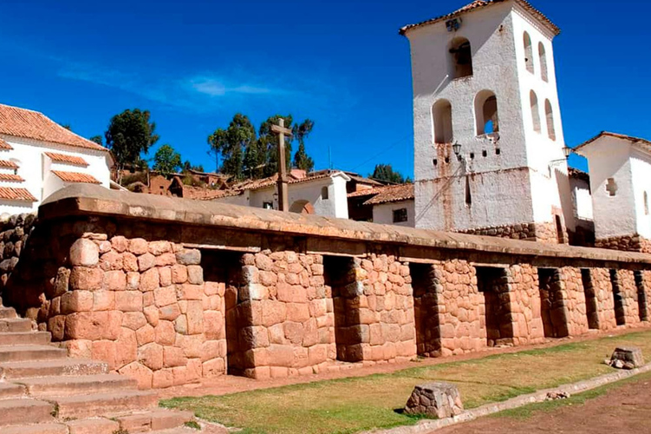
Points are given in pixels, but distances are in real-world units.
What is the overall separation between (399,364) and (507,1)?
1988 cm

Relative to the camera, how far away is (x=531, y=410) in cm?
685

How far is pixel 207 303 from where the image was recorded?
8.19m

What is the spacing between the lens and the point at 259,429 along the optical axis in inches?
207

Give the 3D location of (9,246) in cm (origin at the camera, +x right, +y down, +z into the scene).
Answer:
(-361, 34, 766)

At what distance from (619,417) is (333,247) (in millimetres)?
4403

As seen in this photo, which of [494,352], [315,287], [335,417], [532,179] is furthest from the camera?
[532,179]

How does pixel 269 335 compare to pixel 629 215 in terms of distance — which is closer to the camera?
pixel 269 335

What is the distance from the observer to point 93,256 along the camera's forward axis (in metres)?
6.64

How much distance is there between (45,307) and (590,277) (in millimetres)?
13536

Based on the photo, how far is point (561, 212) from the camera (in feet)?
89.9

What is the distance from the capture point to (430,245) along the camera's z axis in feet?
36.7

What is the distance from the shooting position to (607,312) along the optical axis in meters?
17.0

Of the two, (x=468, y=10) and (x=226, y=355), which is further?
(x=468, y=10)

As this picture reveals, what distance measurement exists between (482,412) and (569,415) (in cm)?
85

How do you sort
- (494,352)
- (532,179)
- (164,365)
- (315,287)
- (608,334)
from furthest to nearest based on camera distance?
(532,179) → (608,334) → (494,352) → (315,287) → (164,365)

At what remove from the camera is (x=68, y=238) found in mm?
6685

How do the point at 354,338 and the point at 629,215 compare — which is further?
the point at 629,215

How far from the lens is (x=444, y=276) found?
11585mm

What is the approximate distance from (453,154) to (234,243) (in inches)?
781

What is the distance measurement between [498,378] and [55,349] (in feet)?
17.7

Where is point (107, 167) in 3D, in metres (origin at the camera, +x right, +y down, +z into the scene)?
(-9.88, -2.25, 30.33)

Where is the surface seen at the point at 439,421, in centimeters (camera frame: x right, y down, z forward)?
(103, 186, 611)
